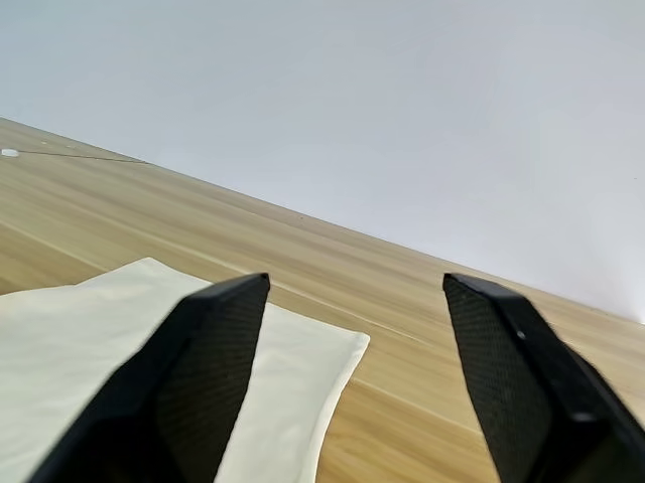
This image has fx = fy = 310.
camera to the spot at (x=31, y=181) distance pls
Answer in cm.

Close to 47.4 cm.

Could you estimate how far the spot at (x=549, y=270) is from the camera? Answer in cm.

Somewhere near 55.6 cm.

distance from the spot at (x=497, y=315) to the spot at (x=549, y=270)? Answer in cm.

Best guess: 61.0 cm.

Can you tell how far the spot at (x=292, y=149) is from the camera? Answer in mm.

605 mm.

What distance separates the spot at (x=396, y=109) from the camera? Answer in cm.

Estimated at 53.7 cm.

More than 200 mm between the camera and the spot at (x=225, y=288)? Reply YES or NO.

NO.

